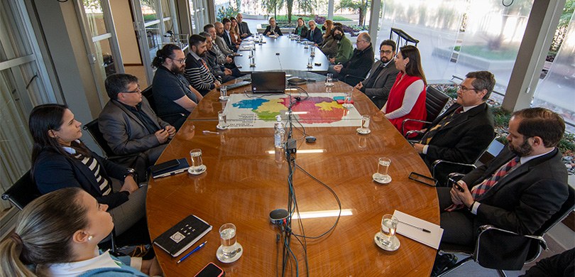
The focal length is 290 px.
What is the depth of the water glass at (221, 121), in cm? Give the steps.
Edges: (222, 111), (221, 130)
Actual size: about 14.5 cm
Size in the image = sqrt((222 - 221)^2 + (130 - 111)^2) = 19 px
Depth = focal length * actual size / size in the image = 290 * 14.5 / 19 = 221.3 cm
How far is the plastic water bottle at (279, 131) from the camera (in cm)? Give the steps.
Edges: (279, 114), (279, 148)
Actual size: about 22.3 cm
Size in the image = 148 - 114 = 34 px
Depth = focal length * actual size / size in the image = 290 * 22.3 / 34 = 190.2 cm
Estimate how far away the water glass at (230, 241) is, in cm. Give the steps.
Edges: (232, 223), (227, 263)
Actual size: about 15.4 cm
Size in the image = sqrt((232 - 227)^2 + (263 - 223)^2) = 40 px
Depth = focal length * actual size / size in the image = 290 * 15.4 / 40 = 111.7 cm
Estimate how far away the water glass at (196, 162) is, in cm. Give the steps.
Edges: (197, 148), (197, 175)
Actual size: about 15.1 cm
Size in the image = 175 - 148 = 27 px
Depth = focal length * actual size / size in the image = 290 * 15.1 / 27 = 162.2 cm
